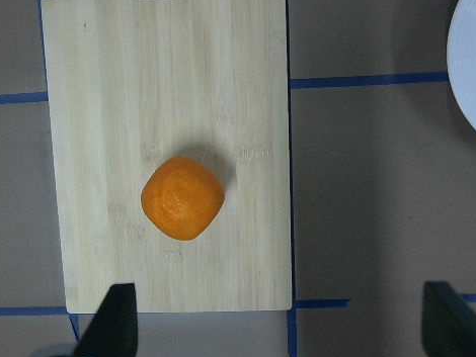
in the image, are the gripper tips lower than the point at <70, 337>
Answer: No.
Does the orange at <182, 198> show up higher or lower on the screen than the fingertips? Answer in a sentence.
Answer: In the photo, the orange at <182, 198> appears higher than the fingertips.
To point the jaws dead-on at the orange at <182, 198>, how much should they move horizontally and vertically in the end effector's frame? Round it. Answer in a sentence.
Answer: It's 6 cm left and 3 cm down in the gripper's frame.
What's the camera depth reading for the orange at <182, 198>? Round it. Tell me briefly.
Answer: Roughly 42 cm from the viewpoint.
